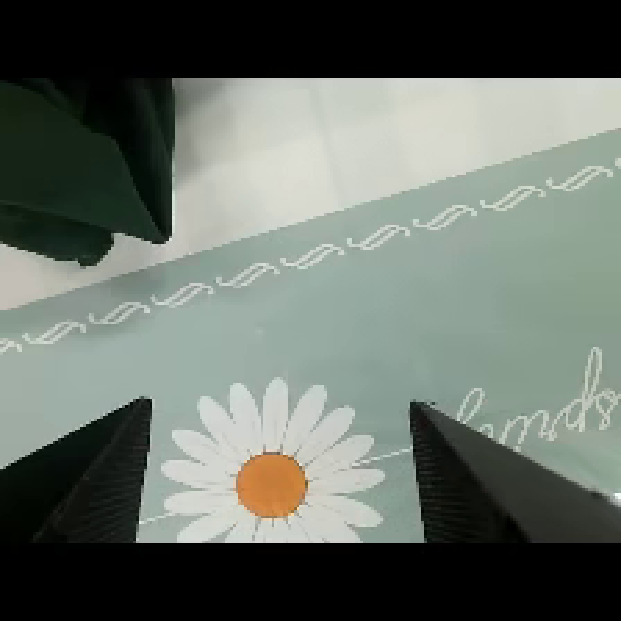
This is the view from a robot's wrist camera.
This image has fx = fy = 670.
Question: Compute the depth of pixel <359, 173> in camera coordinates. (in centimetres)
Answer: 33.8

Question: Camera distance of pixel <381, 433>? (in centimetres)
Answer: 35.8

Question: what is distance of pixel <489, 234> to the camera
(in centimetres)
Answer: 34.3

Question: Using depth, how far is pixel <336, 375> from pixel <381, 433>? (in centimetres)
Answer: 4.0

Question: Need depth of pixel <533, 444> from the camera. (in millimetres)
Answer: 361

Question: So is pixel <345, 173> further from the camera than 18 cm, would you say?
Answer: yes

